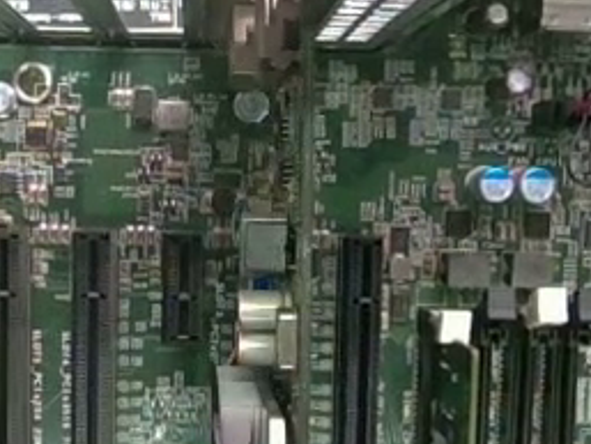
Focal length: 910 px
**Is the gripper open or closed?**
No gripper can be clearly made out in this view, so its state can't be told.

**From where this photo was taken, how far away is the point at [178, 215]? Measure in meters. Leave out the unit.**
0.211

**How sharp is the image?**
Somewhat blurry and low resolution

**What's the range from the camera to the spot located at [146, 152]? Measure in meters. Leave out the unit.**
0.210

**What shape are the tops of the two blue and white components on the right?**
Round

